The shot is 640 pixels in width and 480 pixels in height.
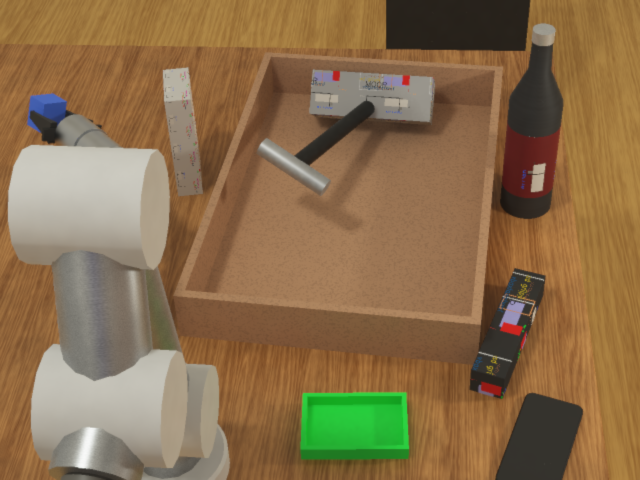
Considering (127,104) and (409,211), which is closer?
(409,211)

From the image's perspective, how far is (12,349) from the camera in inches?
60.42

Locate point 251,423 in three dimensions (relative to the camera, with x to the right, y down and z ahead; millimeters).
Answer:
(-85, 229, 1424)

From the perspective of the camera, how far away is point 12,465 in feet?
4.552

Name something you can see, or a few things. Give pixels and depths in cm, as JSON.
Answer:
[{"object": "bottle", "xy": [532, 133], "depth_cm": 160.0}, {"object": "box", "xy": [507, 334], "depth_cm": 147.0}]

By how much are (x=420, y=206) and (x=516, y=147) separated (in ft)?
0.595

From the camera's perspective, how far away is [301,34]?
11.867 feet

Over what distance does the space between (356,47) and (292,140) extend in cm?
174.5

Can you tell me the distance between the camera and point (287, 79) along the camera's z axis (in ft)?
6.401

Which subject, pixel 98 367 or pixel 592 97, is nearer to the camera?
pixel 98 367

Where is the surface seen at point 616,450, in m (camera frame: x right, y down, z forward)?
(0.609, 0.432, 2.342)

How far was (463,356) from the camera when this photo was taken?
4.849 ft

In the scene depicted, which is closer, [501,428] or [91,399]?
[91,399]

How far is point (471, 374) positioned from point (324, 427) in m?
0.196

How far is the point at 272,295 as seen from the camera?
159.2 cm

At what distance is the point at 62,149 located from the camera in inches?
39.18

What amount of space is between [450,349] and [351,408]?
0.152m

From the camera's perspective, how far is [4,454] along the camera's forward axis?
140.1cm
